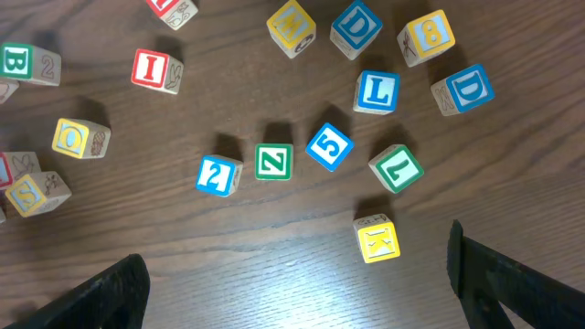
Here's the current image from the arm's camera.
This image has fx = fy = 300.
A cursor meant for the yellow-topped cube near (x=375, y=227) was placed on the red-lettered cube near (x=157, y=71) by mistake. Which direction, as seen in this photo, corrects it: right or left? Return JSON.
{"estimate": "right"}

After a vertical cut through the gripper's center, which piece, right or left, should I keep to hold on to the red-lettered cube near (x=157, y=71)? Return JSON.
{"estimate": "left"}

